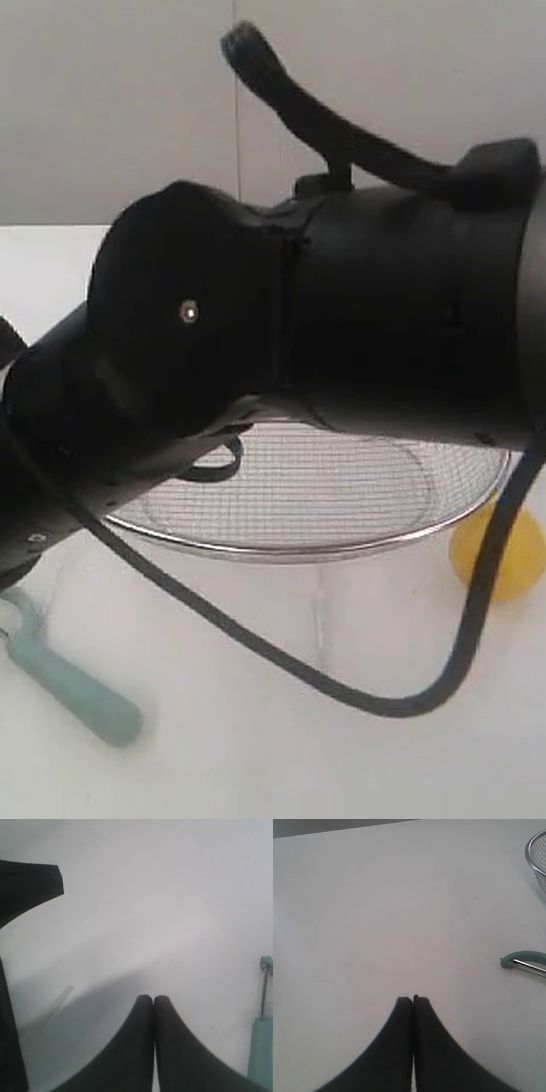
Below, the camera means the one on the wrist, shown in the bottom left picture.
### how far forward must the claw go to be level with the peeler located at (269, 1035)
No need to be exact. Use a full sentence.
The approach depth from the fingertips to the peeler located at (269, 1035) is about 11 cm.

### Does reaching the pale strip located at (61, 996) mean moving the hand left or right? Use a full sentence.
With the gripper as reference, the pale strip located at (61, 996) sits to the left.

### Left of the end effector or right of it, where's the peeler located at (269, 1035)? Use a full sentence.
To center on the peeler located at (269, 1035), the arm must translate right.

### Determine if the end effector, advanced 50 cm along its pointing direction, would still be short of the pale strip located at (61, 996). (Y/N)
N.

